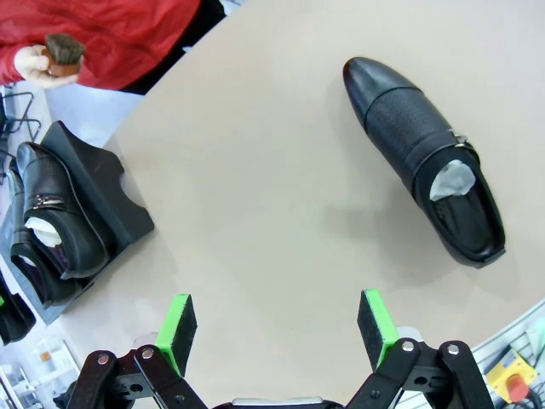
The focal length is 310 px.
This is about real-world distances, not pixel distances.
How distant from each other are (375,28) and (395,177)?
7.85 inches

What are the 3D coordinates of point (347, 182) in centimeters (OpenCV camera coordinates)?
(9.1, -3.4, 37.3)

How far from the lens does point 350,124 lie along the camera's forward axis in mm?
366

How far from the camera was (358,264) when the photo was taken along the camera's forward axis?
37.5 cm

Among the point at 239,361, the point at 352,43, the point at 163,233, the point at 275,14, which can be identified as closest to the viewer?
the point at 352,43

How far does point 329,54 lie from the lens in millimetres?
368

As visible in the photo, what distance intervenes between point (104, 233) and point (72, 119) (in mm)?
2029

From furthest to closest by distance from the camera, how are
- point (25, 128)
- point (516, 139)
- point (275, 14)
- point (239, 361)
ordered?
point (25, 128), point (239, 361), point (275, 14), point (516, 139)

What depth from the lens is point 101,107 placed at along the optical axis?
5.745ft

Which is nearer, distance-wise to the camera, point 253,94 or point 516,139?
point 516,139

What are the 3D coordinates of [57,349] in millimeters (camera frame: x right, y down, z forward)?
(-1934, 1250, 2096)

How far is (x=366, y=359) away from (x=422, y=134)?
11.67 inches

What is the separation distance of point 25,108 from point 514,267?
11.028ft

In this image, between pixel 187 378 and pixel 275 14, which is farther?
pixel 187 378

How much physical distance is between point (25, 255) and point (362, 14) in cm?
61.6

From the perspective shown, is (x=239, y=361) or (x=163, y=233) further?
(x=163, y=233)

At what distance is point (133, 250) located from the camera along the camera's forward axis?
50.6 centimetres

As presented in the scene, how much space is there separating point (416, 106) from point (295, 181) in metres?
0.178

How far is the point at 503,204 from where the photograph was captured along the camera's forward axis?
11.97 inches

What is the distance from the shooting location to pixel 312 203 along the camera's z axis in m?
0.391

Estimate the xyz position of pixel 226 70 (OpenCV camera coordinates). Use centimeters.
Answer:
(-6.8, -20.5, 42.0)

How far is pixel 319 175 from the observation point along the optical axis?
0.385 metres

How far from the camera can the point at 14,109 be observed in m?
2.222
